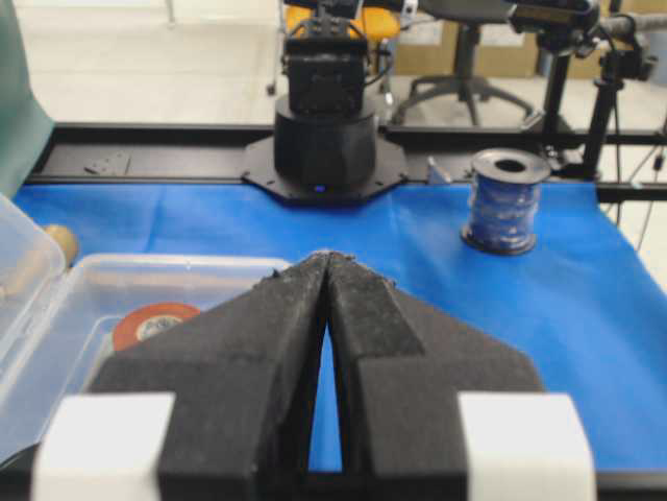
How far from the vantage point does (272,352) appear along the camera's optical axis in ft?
0.319

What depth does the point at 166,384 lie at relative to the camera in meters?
0.089

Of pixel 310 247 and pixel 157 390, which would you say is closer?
pixel 157 390

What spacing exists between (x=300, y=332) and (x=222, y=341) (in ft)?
0.074

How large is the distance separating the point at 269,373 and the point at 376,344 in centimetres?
1.7

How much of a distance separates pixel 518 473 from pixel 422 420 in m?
0.014

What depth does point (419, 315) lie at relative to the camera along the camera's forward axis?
0.112 m

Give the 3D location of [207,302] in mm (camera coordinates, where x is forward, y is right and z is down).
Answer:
(524, -90, 44)

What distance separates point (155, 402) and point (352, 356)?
0.031m

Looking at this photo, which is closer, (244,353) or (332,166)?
(244,353)

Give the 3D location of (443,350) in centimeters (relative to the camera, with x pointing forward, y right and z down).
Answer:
(9.7, 1.8, 1.5)

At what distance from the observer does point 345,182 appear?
2.206ft

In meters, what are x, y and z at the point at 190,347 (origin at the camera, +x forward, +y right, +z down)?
(0.098, -0.019, 0.015)

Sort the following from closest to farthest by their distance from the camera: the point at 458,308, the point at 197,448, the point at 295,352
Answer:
the point at 197,448, the point at 295,352, the point at 458,308

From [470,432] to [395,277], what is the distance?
48.3 cm

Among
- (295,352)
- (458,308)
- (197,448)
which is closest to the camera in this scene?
(197,448)

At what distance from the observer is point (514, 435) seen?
0.076m

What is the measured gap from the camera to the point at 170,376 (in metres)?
0.091

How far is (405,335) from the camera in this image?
10.3 centimetres

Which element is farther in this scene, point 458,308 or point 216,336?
point 458,308

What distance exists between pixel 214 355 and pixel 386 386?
2.5 centimetres

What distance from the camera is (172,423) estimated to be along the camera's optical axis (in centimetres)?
8.3

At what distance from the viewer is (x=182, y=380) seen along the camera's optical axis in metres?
0.090
